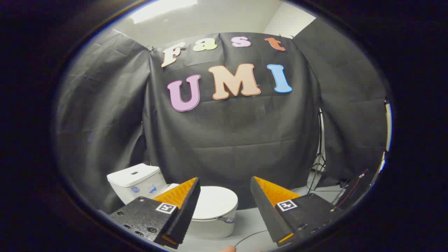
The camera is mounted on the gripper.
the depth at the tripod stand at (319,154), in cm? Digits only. 82.7
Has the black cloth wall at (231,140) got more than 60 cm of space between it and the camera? Yes.
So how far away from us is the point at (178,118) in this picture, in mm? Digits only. 839
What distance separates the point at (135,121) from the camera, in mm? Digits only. 697
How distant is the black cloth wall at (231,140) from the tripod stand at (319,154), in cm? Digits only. 93.7
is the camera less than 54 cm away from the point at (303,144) No.
